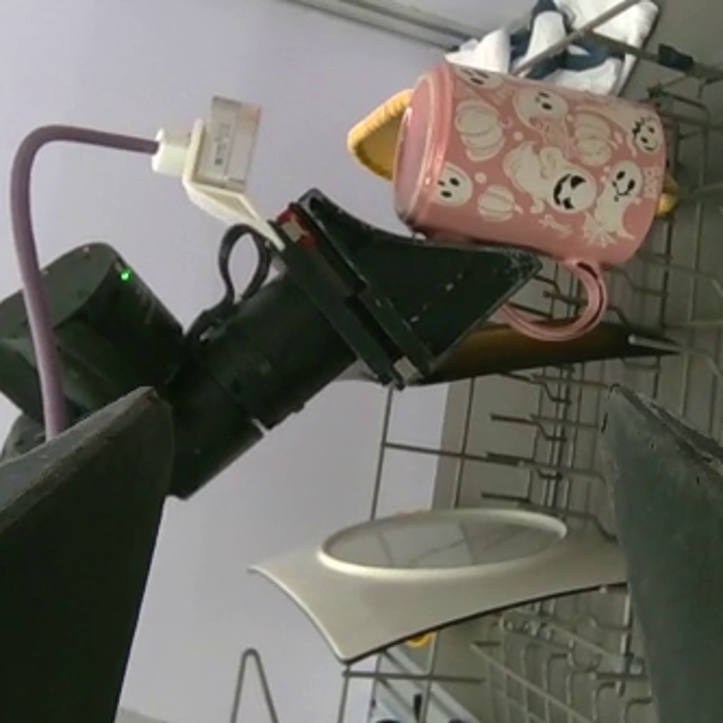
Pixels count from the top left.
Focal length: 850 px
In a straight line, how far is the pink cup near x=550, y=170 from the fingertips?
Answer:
Roughly 272 mm
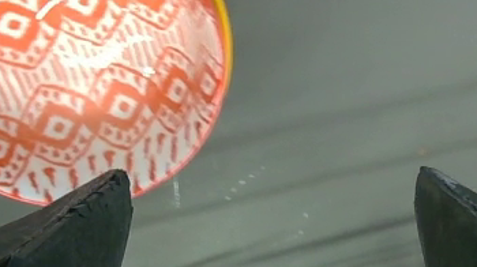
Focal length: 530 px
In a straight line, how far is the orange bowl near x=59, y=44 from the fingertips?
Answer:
Roughly 132 mm
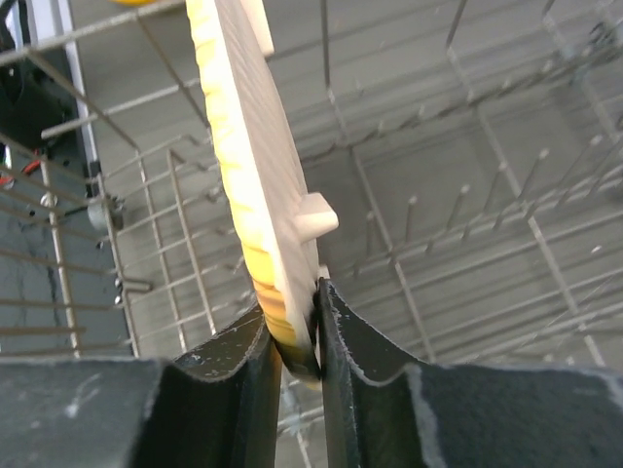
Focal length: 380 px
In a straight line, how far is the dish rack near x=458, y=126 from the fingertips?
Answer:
Roughly 272 mm
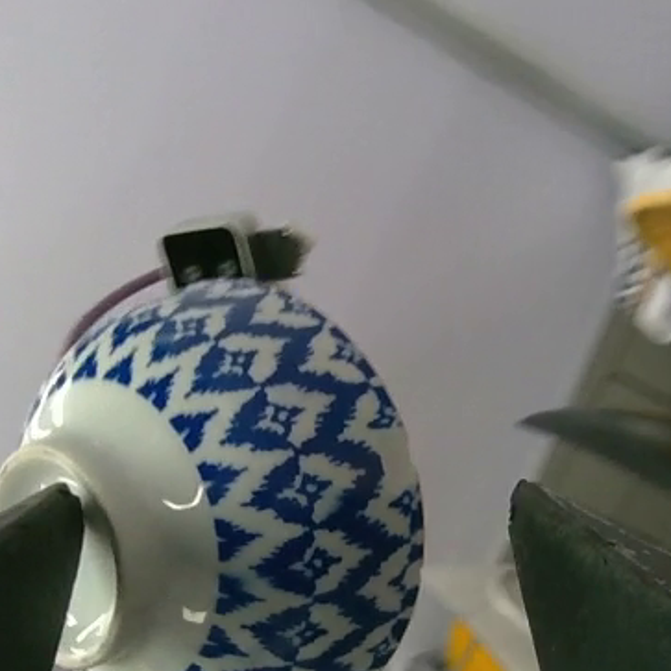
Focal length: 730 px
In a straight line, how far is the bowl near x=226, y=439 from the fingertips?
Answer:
Roughly 20 mm
